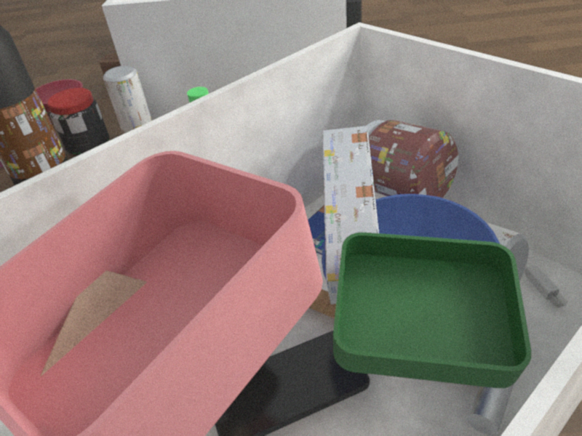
camera depth of the plug located at (545, 285): 54.5 cm
nearer item, the jar located at (411, 158) vs the spot at pixel (431, 339): The spot at pixel (431, 339)
sensor-to-box located at (346, 194) distance: 47.3 cm
